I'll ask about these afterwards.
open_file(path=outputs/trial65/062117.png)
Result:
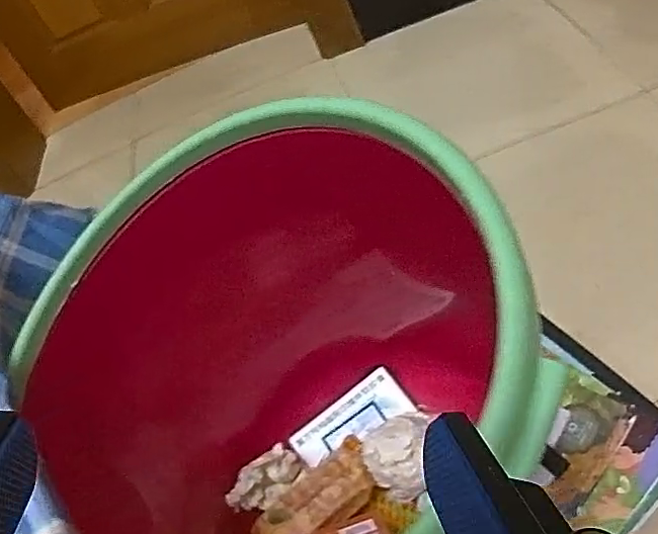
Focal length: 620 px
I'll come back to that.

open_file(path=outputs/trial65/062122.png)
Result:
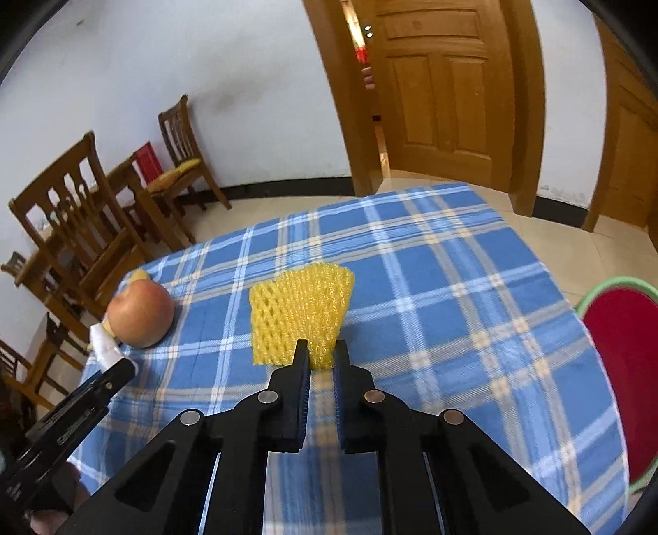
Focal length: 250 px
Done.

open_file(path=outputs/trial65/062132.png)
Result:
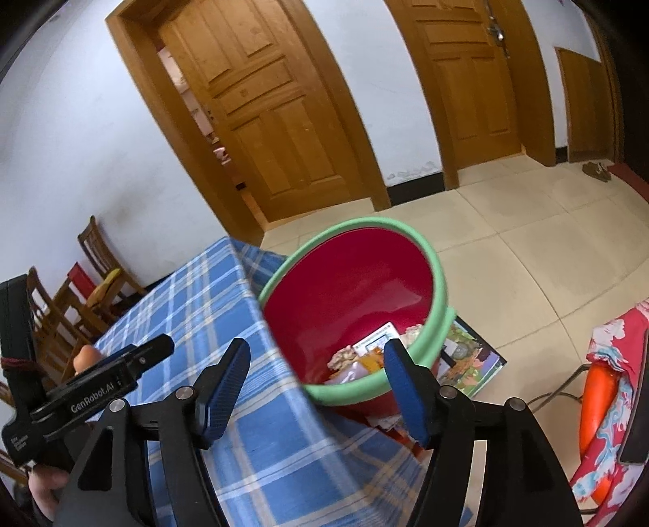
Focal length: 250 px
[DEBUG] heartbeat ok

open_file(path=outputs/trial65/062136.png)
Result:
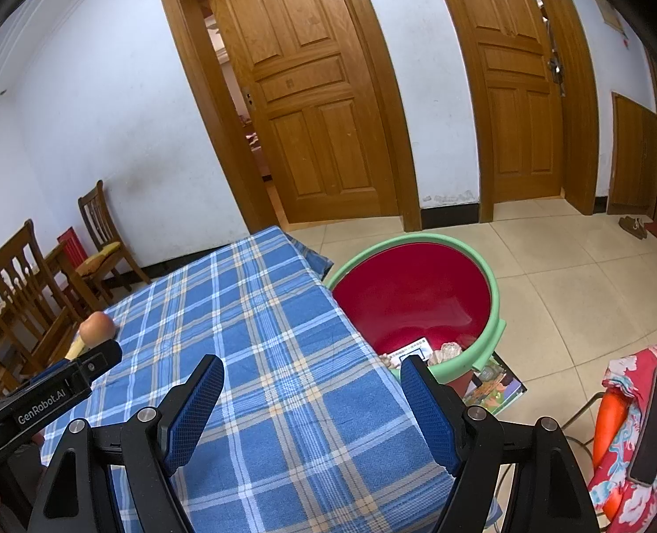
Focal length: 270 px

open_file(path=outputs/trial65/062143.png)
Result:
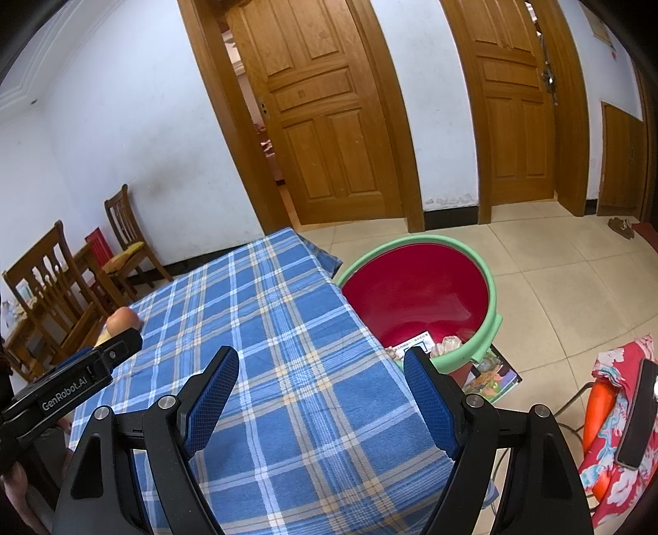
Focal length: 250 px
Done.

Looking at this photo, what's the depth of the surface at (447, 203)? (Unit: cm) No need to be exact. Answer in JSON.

{"answer_cm": 129}

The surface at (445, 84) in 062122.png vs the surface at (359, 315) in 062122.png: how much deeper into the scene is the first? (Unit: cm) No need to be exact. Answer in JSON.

{"answer_cm": 70}

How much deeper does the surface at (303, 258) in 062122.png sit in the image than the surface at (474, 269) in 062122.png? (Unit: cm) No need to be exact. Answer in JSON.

{"answer_cm": 6}

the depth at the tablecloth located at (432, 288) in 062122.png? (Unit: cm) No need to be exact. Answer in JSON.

{"answer_cm": 19}

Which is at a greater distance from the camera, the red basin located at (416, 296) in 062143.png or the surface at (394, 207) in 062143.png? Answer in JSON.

{"answer": "surface at (394, 207) in 062143.png"}

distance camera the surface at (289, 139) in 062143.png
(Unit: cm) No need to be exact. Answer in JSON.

{"answer_cm": 150}

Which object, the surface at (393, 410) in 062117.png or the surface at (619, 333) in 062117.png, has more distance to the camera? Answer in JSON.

{"answer": "surface at (619, 333) in 062117.png"}

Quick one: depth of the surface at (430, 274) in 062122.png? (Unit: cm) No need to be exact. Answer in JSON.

{"answer_cm": 20}

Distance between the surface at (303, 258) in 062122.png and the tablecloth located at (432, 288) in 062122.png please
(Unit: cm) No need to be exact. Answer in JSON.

{"answer_cm": 13}

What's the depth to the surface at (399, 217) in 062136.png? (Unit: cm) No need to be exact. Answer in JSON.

{"answer_cm": 162}

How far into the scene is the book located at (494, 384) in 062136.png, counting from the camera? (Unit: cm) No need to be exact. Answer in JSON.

{"answer_cm": 42}

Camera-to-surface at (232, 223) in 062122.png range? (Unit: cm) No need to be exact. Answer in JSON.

{"answer_cm": 157}

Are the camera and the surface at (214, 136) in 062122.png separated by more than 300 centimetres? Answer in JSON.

{"answer": false}

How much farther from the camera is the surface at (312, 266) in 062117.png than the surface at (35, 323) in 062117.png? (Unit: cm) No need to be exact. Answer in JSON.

{"answer_cm": 8}

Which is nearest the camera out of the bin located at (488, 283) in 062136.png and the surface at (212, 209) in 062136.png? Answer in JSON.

{"answer": "bin located at (488, 283) in 062136.png"}

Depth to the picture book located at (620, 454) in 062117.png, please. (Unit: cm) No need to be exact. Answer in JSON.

{"answer_cm": 40}

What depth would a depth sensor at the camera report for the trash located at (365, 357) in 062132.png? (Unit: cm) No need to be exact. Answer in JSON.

{"answer_cm": 44}

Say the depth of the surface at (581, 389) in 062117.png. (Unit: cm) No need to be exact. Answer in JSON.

{"answer_cm": 43}

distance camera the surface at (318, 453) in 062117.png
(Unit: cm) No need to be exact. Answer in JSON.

{"answer_cm": 44}

